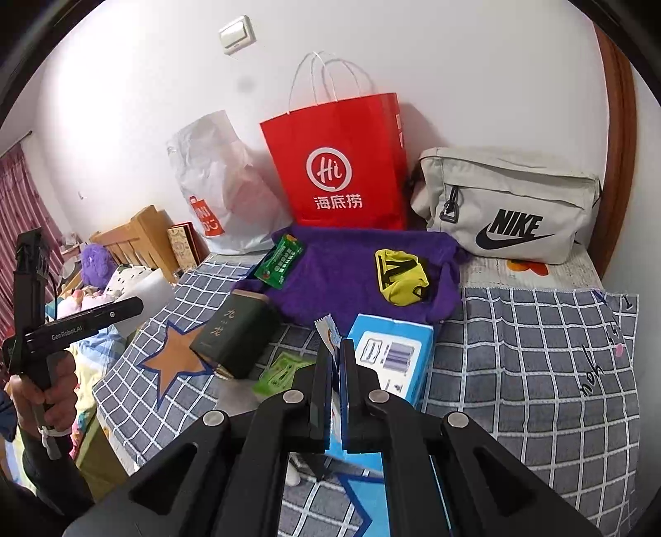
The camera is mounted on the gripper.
> For this image, determine the depth of the foam block at (145, 289).
[A] 214 mm [B] 141 mm
A
> If you stretched a string from the blue tissue pack at (392, 352) straight to the purple towel at (350, 272), how long would it be?
[A] 464 mm [B] 211 mm [C] 2247 mm [D] 1021 mm
B
> Taking the thin white sachet at (326, 329) as the closer one, how much farther is the green packet at (281, 260)?
[A] 1385 mm [B] 354 mm [C] 2741 mm [D] 700 mm
B
